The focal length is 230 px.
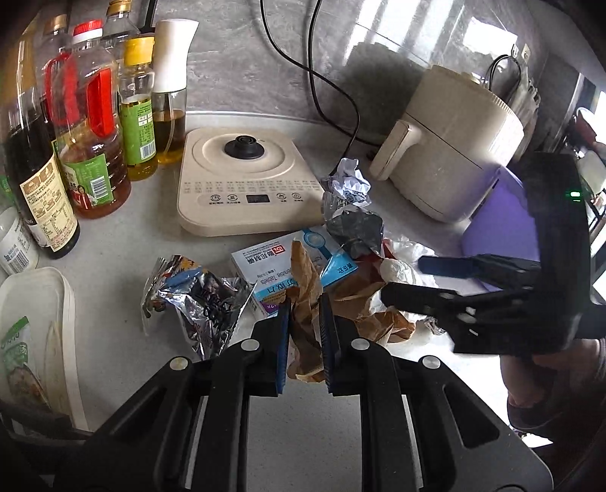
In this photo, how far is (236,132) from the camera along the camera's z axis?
0.331 m

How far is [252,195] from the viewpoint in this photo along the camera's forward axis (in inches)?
9.44

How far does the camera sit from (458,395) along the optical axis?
46mm

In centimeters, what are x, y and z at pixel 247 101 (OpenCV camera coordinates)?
(-9.1, -23.4, 32.8)

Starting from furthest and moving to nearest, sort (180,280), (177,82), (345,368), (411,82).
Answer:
(411,82) > (177,82) > (180,280) > (345,368)

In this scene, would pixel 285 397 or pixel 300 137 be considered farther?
pixel 300 137

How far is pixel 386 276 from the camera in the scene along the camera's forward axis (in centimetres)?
18.4

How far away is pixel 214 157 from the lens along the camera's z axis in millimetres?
271

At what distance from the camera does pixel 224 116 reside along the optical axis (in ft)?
1.077

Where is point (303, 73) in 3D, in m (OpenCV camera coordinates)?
(0.002, -0.283, 0.314)

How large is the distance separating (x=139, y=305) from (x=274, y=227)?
0.148 m

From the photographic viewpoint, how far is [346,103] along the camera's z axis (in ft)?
1.256

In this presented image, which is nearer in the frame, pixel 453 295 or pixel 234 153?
pixel 453 295

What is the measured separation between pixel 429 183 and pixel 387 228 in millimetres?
121

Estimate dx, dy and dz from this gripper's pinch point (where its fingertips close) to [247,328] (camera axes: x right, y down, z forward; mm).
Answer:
(-43, 34, 44)

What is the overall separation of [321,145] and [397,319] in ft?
1.193

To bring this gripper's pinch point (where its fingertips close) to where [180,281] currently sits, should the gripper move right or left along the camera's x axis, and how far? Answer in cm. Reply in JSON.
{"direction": "left", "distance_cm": 7.9}

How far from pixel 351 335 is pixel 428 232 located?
32.5 centimetres

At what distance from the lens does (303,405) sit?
14.3 centimetres

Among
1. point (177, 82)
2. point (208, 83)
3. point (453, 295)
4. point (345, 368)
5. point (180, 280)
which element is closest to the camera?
point (345, 368)

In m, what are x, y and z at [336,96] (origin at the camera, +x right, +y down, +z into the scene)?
(0.065, -0.271, 0.366)

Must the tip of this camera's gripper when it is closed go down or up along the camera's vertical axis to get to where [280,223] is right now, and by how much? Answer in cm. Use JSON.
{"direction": "up", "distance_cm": 5.4}

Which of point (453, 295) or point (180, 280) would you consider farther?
point (180, 280)

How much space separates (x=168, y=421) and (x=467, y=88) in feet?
1.433

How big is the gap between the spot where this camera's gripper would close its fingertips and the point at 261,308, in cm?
5.1

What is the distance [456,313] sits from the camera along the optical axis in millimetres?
99

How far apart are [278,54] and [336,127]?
0.179 m
